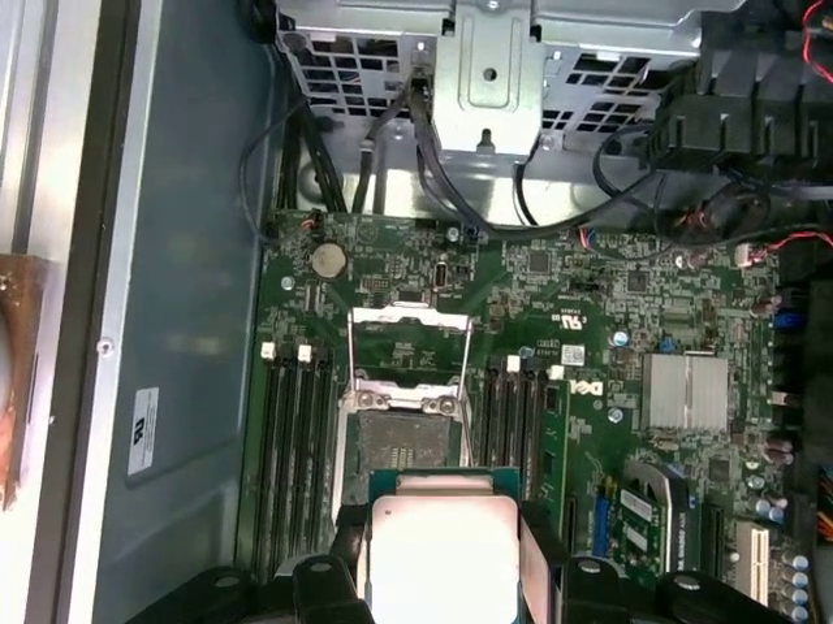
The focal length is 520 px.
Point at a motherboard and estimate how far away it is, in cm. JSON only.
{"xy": [421, 343], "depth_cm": 30.0}
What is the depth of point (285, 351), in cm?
28.3
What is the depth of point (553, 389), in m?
0.279
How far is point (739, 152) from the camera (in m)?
0.231
